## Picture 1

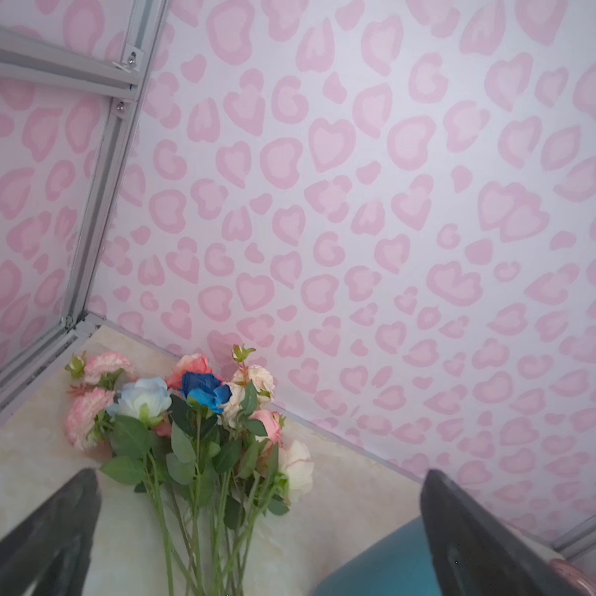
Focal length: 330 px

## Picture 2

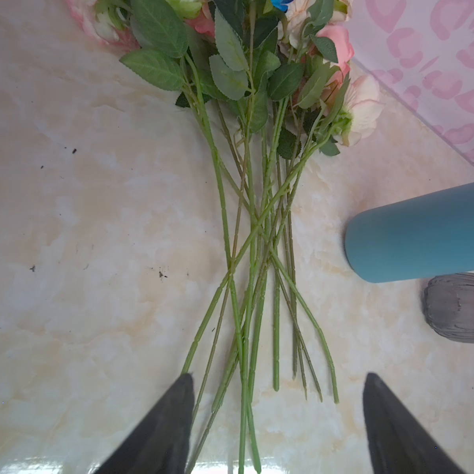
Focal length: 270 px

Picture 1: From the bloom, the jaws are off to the right as seen in the photo.
